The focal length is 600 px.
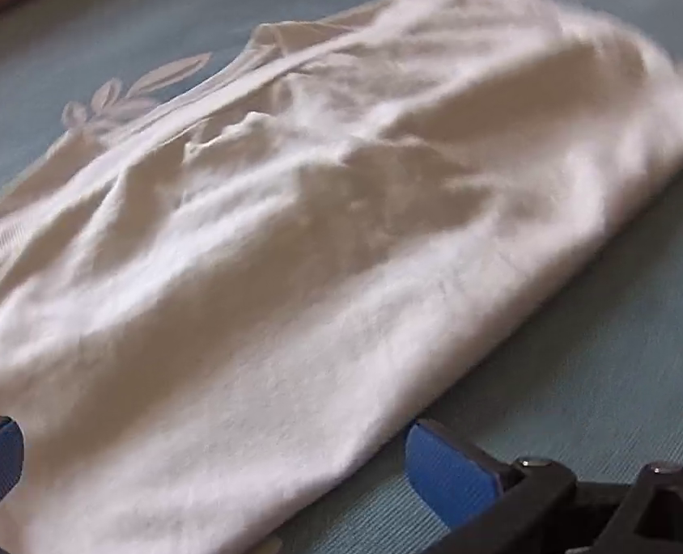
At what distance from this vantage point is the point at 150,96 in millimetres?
324

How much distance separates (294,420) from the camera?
0.164 metres

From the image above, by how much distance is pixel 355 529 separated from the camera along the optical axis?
14.3 centimetres

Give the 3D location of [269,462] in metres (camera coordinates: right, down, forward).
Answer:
(-0.018, 0.050, 0.156)

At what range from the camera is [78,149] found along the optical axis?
0.299 metres

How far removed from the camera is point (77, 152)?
29.8 cm

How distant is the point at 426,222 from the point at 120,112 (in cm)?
21.0

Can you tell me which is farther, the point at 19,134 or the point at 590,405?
the point at 19,134

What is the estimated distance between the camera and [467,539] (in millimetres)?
77

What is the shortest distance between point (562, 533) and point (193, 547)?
0.311ft

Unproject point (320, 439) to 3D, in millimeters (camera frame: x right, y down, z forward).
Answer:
(-5, 43, 159)

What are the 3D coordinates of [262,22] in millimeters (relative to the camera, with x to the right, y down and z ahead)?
(-45, -163, 361)

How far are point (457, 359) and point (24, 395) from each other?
0.447 feet

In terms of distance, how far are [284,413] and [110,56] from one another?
0.327 m

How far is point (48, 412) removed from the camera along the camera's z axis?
172 millimetres

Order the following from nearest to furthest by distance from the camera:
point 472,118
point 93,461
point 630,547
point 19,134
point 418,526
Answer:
point 630,547 → point 418,526 → point 93,461 → point 472,118 → point 19,134

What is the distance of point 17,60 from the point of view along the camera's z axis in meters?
0.448

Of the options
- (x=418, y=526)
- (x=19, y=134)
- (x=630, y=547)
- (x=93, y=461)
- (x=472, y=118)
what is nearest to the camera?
(x=630, y=547)

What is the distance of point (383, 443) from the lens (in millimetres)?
158

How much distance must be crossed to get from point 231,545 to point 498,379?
0.083m

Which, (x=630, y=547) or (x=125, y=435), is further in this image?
(x=125, y=435)

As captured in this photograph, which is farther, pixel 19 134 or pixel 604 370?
pixel 19 134

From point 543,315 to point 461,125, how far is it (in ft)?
0.309
